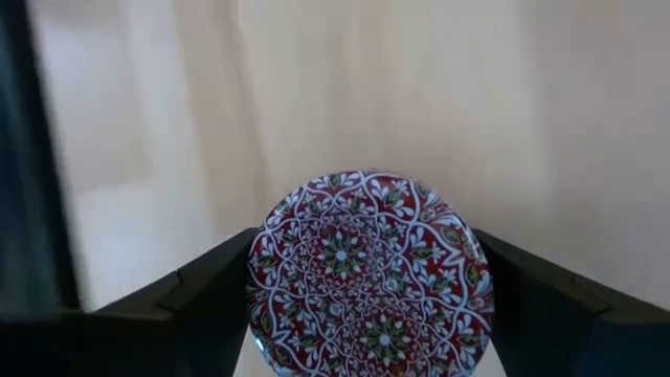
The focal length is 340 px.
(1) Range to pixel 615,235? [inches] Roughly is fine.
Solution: 4
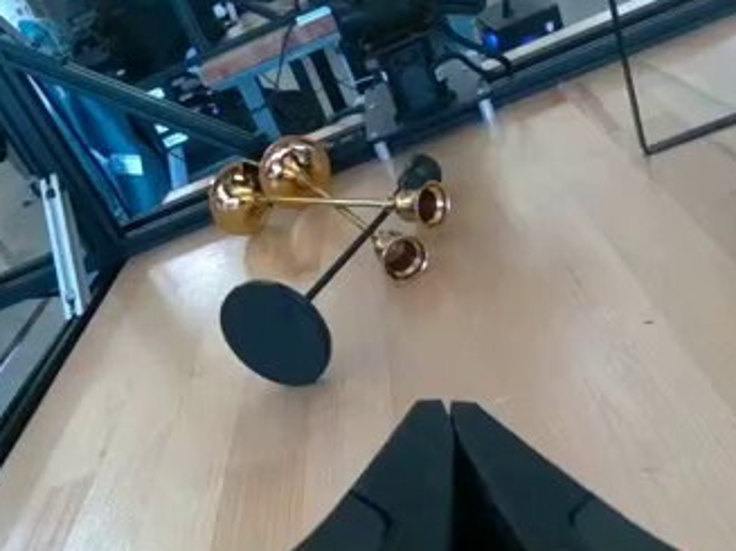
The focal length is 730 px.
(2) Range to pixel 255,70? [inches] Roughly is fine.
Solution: 75
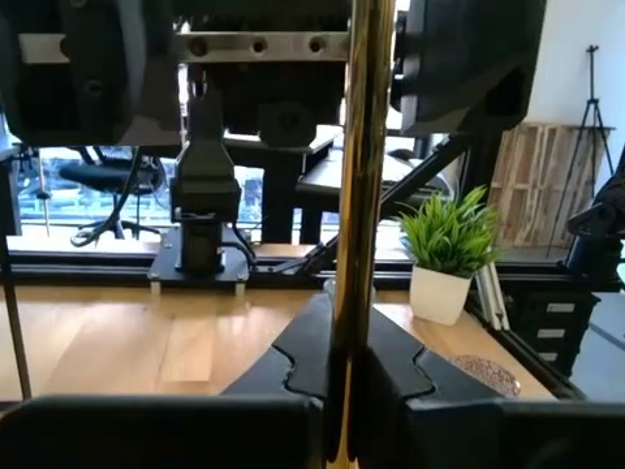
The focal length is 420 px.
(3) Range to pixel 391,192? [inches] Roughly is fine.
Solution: 23
